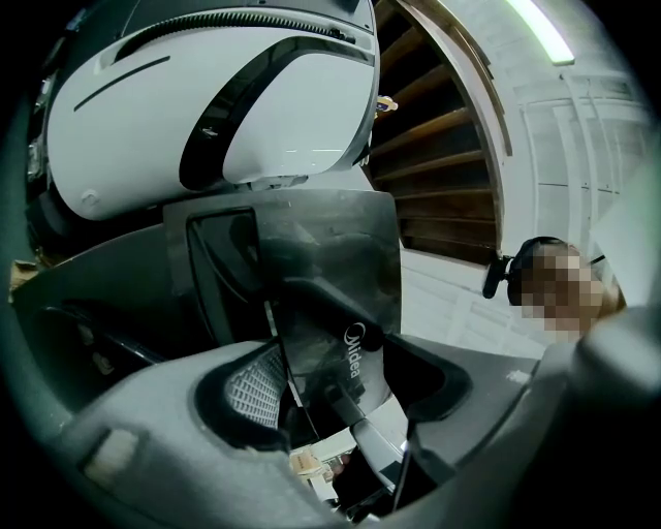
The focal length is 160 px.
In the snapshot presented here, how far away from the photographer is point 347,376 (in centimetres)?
9.8

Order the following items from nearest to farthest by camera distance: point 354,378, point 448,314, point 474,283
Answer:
point 354,378, point 474,283, point 448,314

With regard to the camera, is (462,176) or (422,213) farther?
(422,213)

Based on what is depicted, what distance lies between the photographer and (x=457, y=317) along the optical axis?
1.407 metres

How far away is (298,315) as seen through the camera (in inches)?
3.22

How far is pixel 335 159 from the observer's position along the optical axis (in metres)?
0.378

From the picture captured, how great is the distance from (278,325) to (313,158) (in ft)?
1.370

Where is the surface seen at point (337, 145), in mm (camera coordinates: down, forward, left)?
(-288, 330, -13)

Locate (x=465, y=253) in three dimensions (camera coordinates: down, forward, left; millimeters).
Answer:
(-93, 1371, -1423)

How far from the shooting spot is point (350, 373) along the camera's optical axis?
9.8cm

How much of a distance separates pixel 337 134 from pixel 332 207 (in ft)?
1.136

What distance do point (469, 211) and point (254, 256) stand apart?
61.97 inches

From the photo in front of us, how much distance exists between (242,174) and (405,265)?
83.41 inches

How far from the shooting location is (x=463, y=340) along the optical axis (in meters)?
1.516

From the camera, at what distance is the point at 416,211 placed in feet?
5.046

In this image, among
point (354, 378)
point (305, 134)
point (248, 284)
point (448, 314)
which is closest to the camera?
point (248, 284)

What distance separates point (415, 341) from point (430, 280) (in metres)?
1.979

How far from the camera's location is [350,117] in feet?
0.906

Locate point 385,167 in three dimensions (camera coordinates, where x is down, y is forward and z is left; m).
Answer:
(-0.962, 1.400, -0.545)

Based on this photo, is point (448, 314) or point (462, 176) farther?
point (448, 314)

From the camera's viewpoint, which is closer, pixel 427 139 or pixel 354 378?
pixel 354 378

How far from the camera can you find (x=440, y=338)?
1859 mm

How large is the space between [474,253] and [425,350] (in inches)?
73.15
